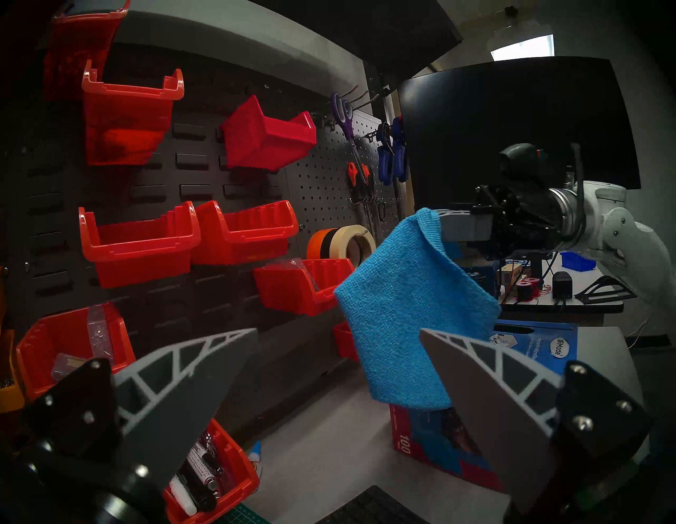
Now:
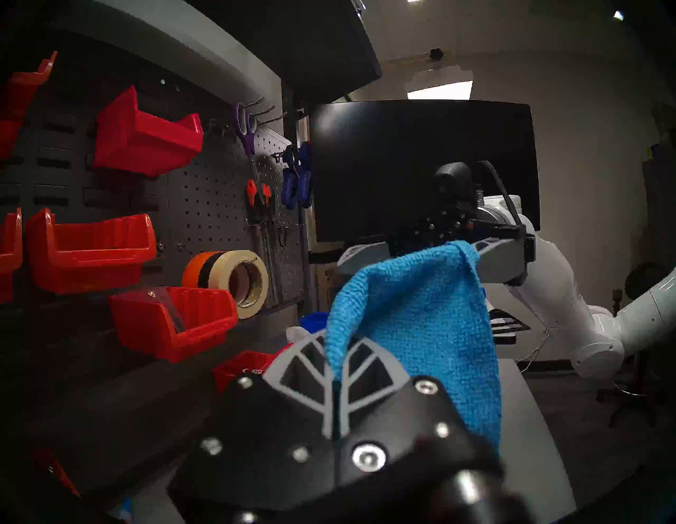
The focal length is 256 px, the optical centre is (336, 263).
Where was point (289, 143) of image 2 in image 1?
[379, 122]
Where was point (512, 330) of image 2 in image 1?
[619, 298]
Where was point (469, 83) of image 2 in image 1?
[550, 36]
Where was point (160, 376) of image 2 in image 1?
[292, 333]
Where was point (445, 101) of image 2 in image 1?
[529, 60]
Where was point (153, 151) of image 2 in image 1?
[279, 149]
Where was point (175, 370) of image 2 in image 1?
[303, 329]
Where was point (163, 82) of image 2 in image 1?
[266, 86]
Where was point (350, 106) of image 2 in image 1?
[436, 77]
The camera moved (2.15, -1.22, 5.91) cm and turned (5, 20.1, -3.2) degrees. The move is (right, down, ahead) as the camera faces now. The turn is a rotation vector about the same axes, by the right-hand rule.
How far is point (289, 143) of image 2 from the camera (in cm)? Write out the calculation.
In image 1: (379, 122)
Lens distortion: small
With the camera's turn undone = (379, 122) rotated by (-5, -20.1, 3.2) degrees = (295, 150)
Shift in y = 150 - 143 = 7 px, too small to triangulate
Estimated depth: about 81.5 cm
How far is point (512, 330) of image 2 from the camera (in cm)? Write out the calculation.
In image 1: (619, 298)
Lens distortion: too large to triangulate
Estimated depth: about 91.0 cm
